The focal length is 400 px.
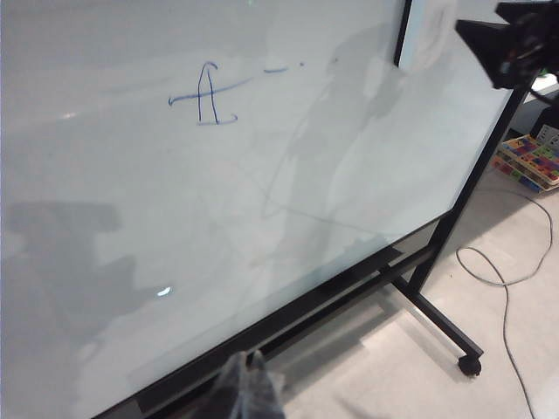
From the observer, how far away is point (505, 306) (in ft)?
4.643

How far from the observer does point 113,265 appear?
1.387 feet

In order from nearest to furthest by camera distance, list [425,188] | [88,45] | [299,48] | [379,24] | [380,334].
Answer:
[88,45] → [299,48] → [379,24] → [425,188] → [380,334]

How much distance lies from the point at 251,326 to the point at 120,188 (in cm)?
42.7

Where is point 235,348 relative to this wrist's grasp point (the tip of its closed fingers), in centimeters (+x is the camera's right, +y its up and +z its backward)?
(-7.9, -20.0, -58.8)

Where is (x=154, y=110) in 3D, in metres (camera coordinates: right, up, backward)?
(-0.115, 0.087, -0.344)

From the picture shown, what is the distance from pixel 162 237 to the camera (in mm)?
442

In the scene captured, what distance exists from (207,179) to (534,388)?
1.260 m

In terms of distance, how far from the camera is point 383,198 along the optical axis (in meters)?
0.739

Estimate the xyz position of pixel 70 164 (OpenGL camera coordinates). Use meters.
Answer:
(-0.178, 0.038, -0.327)

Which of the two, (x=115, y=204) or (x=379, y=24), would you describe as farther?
(x=379, y=24)

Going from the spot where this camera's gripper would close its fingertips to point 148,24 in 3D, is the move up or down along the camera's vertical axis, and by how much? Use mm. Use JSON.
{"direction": "up", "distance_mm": 177}

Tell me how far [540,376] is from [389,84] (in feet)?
3.840

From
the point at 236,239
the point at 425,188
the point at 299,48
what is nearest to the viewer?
the point at 299,48

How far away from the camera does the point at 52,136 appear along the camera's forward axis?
12.00 inches

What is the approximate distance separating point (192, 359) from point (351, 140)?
1.416 feet

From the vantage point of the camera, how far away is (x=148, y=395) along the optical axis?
611 mm

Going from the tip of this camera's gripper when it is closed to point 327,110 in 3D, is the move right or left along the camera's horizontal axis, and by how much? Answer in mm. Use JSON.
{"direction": "right", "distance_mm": 58}

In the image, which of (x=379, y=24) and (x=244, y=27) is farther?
(x=379, y=24)

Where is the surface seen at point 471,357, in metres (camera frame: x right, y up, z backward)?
(0.547, -0.437, -1.184)

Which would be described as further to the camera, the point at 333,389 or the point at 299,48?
the point at 333,389

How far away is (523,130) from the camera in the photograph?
223.7 cm

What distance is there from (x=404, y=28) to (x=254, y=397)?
0.491 metres

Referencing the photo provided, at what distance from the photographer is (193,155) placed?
40.0 cm

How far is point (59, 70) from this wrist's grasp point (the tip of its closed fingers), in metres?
0.276

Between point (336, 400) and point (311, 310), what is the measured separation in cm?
45.9

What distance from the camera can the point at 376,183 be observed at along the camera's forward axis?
2.241 ft
